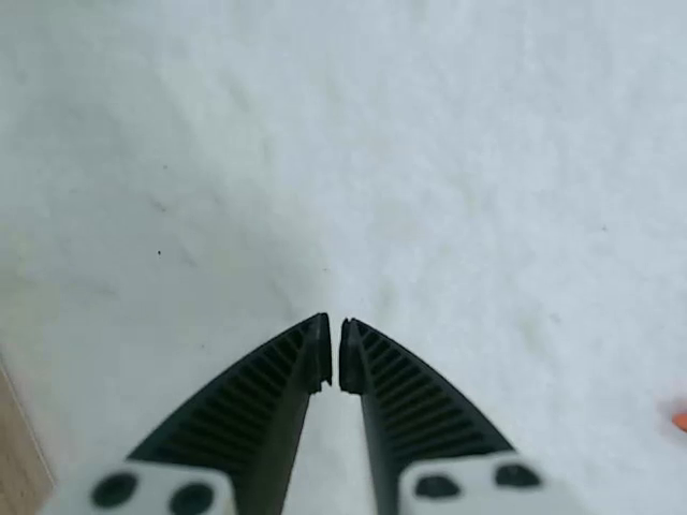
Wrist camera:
> Depth reading at the surface at (586, 63), in cm?
Around 13.6 cm.
> depth from camera for the surface at (257, 73)
Measure in cm.
Around 13.5 cm.
> Check: the surface at (666, 413) nearer than 6.3 cm to camera? Reply YES or NO.
NO.
> The surface at (147, 472) is how far from the camera, in cm?
Around 7.6 cm.
> What distance is there between the surface at (249, 235) and the surface at (147, 472), in cm?
Around 7.8 cm.
> Tell me how far into the scene the surface at (249, 235) sits, measured from the camera. Measure in cm.
Around 14.2 cm.
> What's the as-the-crow-flies distance from the surface at (391, 199) to the surface at (586, 63), in cm?
Around 6.6 cm.
> Depth reading at the surface at (295, 282), in cm?
Around 14.5 cm.
